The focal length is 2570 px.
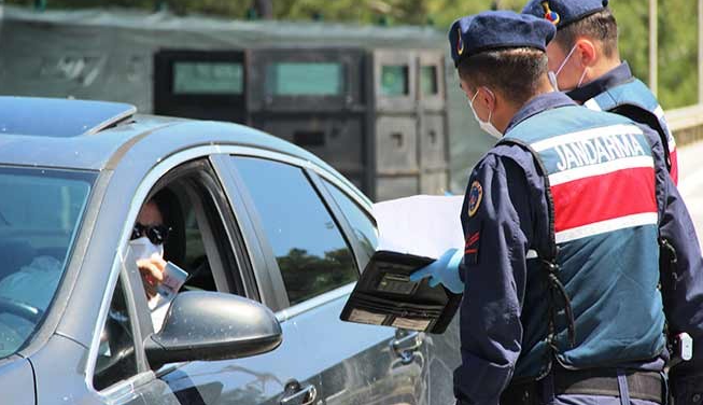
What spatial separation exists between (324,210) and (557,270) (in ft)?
8.20

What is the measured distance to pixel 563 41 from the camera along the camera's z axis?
790 centimetres

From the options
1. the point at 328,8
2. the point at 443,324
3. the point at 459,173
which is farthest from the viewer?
the point at 328,8

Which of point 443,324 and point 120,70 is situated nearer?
point 443,324

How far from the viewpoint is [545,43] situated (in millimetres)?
6292

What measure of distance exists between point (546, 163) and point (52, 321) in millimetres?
1249

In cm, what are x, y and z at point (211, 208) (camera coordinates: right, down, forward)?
(-41, 2, 746)

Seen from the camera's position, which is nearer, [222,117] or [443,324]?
[443,324]

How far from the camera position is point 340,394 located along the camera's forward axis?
7.28 metres

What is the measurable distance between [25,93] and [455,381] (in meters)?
19.8

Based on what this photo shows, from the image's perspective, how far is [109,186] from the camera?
6.15 metres

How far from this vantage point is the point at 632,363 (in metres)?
6.19

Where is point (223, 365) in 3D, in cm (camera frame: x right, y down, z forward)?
(-32, 41, 642)

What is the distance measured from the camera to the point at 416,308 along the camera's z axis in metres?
7.11

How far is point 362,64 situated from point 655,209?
1894 centimetres

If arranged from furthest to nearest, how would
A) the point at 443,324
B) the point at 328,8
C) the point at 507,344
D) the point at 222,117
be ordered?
the point at 328,8 → the point at 222,117 → the point at 443,324 → the point at 507,344

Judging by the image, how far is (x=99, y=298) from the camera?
18.7 ft

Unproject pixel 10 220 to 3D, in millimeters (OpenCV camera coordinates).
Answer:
(-834, 43, 6278)

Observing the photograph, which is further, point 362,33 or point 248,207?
point 362,33

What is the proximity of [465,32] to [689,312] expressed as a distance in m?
1.06

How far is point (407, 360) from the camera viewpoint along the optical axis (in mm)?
8233

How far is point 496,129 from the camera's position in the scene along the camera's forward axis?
6.55 metres

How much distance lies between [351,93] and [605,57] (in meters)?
17.5
